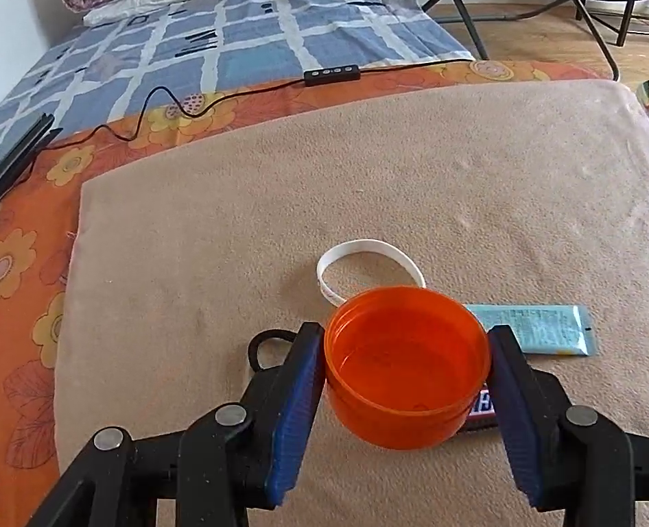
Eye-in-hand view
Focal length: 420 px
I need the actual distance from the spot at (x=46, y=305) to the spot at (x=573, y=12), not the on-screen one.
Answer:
That's roughly 2.157 m.
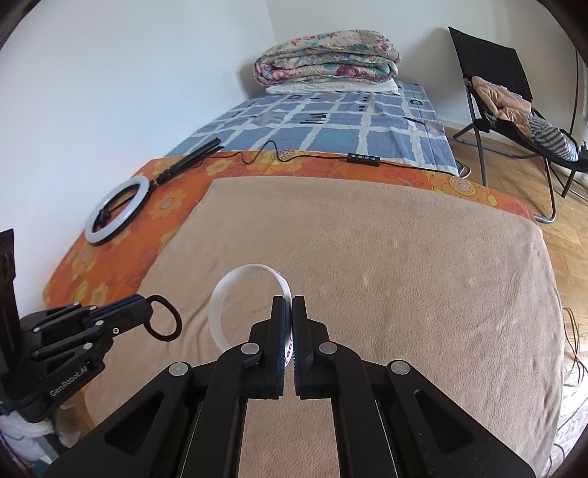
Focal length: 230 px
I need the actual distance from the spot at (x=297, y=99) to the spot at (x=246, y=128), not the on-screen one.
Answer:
That's roughly 0.370 m.
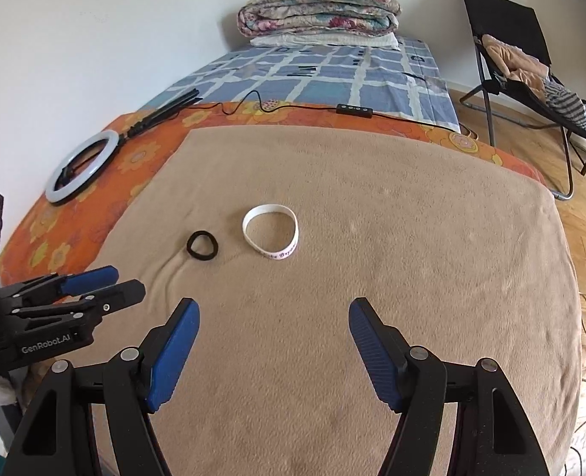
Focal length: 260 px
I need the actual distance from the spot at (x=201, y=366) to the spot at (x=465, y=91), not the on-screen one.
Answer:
That's roughly 1.810 m.
